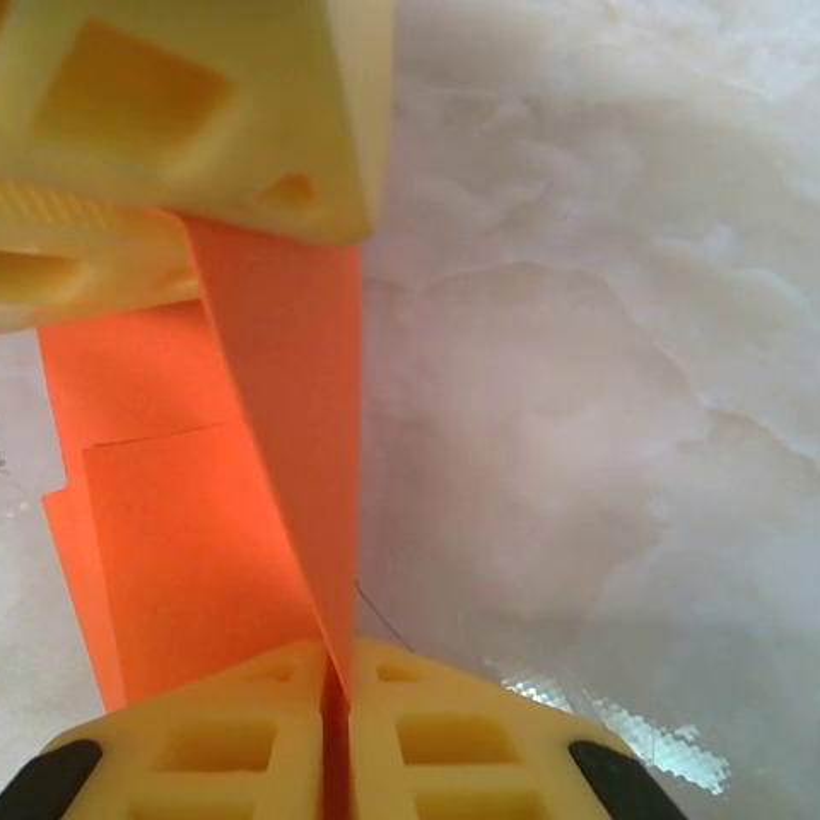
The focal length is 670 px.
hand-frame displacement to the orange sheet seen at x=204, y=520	2.1 cm left, 1.3 cm up, 1.7 cm forward.
